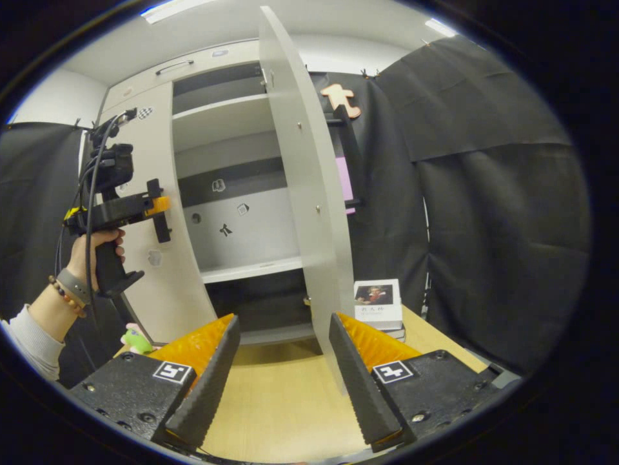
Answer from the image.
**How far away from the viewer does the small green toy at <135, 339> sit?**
18.4 in

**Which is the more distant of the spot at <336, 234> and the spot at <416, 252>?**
the spot at <416, 252>

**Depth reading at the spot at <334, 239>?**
6.9 in

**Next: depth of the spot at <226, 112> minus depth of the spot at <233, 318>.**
10.3 in

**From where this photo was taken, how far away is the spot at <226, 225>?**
24.5 in

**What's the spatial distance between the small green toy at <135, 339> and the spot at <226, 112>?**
36.0 in

